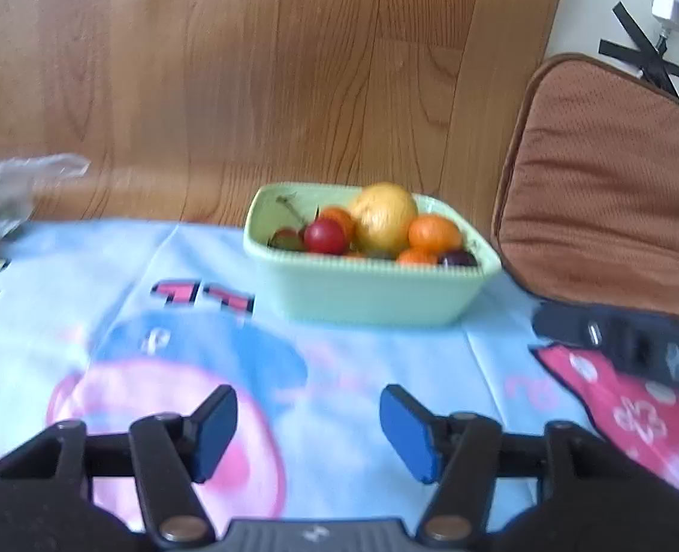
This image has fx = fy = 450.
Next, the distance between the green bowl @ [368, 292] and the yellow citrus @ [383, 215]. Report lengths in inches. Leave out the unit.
4.2
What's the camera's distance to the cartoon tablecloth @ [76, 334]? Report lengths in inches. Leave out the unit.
9.8
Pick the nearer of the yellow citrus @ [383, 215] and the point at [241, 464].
point at [241, 464]
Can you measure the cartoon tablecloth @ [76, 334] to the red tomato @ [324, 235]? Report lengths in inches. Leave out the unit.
7.3
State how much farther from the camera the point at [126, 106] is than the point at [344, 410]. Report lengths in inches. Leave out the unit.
6.8
